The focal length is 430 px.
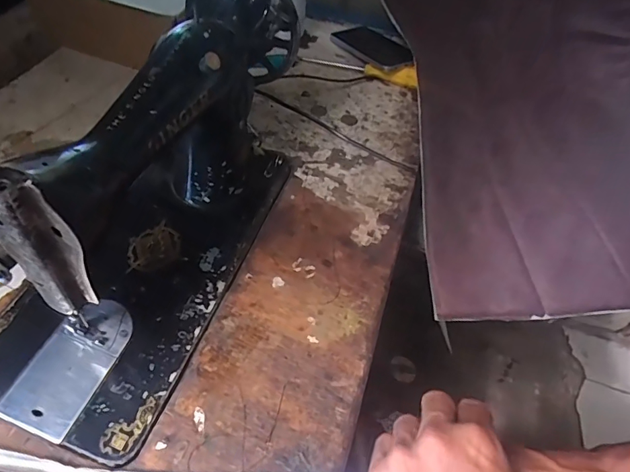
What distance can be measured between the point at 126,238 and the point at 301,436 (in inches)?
10.35

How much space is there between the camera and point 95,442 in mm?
325

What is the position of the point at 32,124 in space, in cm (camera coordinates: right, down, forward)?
(-36.7, -14.5, 52.4)

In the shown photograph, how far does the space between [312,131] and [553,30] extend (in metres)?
0.514

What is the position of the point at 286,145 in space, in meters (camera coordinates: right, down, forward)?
(-0.039, -0.121, 0.557)

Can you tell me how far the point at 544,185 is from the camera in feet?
2.121

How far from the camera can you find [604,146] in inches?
29.83

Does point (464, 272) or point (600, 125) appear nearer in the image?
point (464, 272)

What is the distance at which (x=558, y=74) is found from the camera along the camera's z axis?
30.37 inches

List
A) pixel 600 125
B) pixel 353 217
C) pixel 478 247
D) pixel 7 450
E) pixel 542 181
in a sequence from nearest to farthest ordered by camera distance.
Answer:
pixel 7 450, pixel 353 217, pixel 478 247, pixel 542 181, pixel 600 125

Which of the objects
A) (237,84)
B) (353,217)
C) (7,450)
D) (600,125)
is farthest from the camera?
(600,125)

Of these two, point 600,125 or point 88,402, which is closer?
point 88,402

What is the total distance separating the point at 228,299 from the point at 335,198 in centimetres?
18.0

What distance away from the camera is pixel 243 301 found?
415 millimetres

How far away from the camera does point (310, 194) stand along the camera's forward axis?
51.1cm

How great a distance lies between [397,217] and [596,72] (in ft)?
1.824

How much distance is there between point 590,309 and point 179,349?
456 mm

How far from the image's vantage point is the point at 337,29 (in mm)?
749

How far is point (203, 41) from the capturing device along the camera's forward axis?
359 millimetres

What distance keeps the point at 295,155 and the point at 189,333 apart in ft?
0.877

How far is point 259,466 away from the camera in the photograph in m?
0.330

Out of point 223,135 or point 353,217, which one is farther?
point 353,217

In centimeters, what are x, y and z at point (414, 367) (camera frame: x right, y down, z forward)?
(25.8, 34.4, 115.8)
